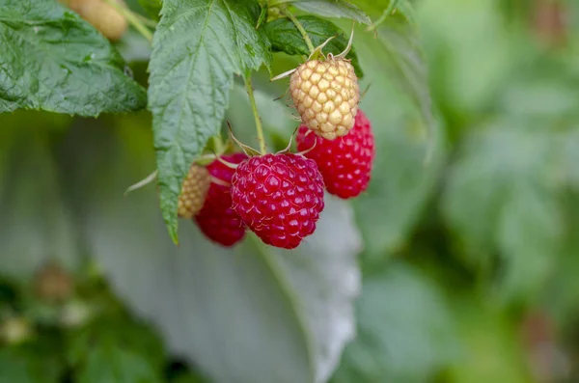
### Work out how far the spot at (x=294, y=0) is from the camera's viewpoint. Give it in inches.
around 9.7 inches

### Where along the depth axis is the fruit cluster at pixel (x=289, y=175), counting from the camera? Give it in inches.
around 9.5 inches

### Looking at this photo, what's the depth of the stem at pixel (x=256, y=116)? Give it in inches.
around 9.6 inches

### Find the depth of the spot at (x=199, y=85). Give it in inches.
around 8.7 inches

